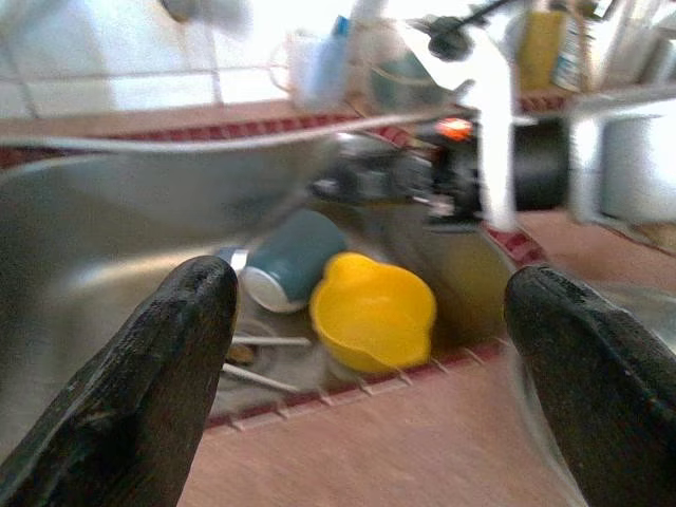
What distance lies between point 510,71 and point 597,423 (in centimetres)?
16.7

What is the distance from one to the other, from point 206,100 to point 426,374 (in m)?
0.425

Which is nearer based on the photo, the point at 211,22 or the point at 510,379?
the point at 510,379

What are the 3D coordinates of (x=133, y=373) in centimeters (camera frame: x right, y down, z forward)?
(-3.0, 1.8, 6.2)

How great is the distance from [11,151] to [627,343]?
0.488m

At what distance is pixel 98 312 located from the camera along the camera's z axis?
1.454ft

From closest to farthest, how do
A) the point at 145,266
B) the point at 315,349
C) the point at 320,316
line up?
1. the point at 320,316
2. the point at 315,349
3. the point at 145,266

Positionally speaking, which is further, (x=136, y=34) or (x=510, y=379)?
(x=136, y=34)

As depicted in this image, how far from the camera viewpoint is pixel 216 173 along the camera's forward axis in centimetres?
45.4

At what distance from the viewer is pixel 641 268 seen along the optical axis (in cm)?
27.9

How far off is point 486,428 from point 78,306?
420 mm

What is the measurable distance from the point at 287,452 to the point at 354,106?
1.320 feet

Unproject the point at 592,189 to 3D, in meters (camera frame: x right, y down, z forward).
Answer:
(0.115, -0.029, 0.192)

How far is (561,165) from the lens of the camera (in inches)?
7.70

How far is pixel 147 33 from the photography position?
0.439 meters

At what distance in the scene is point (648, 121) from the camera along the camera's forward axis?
17.4 centimetres

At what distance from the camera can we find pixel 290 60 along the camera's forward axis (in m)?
0.458

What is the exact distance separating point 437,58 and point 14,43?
1.411 feet

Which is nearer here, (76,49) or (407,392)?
(407,392)

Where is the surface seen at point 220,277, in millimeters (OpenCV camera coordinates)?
(-26, 5, 92)

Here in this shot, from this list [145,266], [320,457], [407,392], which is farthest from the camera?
[145,266]

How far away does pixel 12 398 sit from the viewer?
337mm

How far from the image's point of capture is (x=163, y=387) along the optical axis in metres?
0.065
